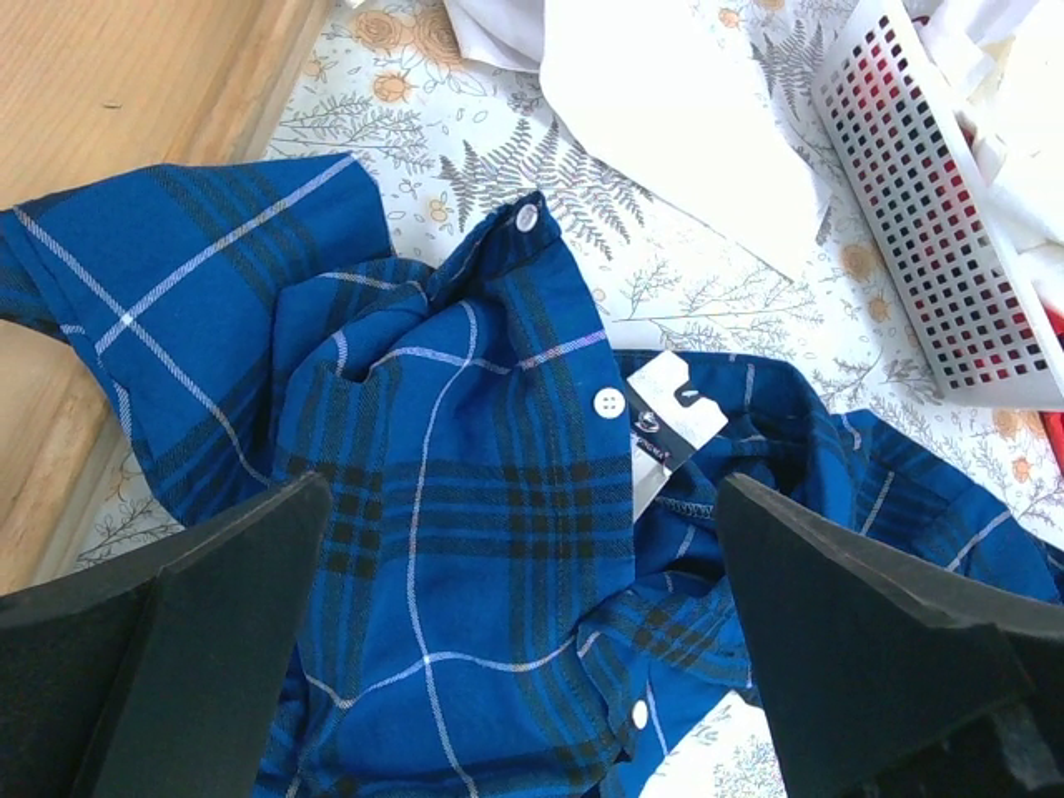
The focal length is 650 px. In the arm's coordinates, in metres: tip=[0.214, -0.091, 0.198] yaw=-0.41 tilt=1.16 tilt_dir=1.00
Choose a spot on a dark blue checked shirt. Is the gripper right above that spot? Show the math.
Dark blue checked shirt: at (492, 624)
Where the gripper would land: (420, 526)
Gap right in the image ≈ 0.030 m
Gap up in the image ≈ -0.038 m
Image right, in the arm's axes = (cos(yaw), sin(yaw)) = (cos(-0.41), sin(-0.41)) = (0.917, -0.399)
Image up, in the arm's axes = (-sin(yaw), cos(yaw)) = (0.399, 0.917)
Move = gap right × image right + gap up × image up = 0.030 × (0.917, -0.399) + (-0.038) × (0.399, 0.917) = (0.012, -0.047) m
Goal = tip + move = (0.214, -0.091) + (0.012, -0.047) = (0.226, -0.138) m
Length of the move = √(0.012² + (-0.047)²) = 0.049 m
Lined up (within 0.02 m)? 0.049 ≥ 0.02, so no
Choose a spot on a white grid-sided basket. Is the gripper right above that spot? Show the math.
White grid-sided basket: at (881, 95)
Where the gripper would land: (420, 526)
Gap right in the image ≈ 0.299 m
Gap up in the image ≈ 0.297 m
Image right, in the arm's axes = (cos(yaw), sin(yaw)) = (cos(-0.41), sin(-0.41)) = (0.917, -0.399)
Image up, in the arm's axes = (-sin(yaw), cos(yaw)) = (0.399, 0.917)
Move = gap right × image right + gap up × image up = 0.299 × (0.917, -0.399) + 0.297 × (0.399, 0.917) = (0.393, 0.153) m
Goal = tip + move = (0.214, -0.091) + (0.393, 0.153) = (0.607, 0.062) m
Length of the move = √(0.393² + 0.153²) = 0.422 m
Lined up (within 0.02 m)? 0.422 ≥ 0.02, so no
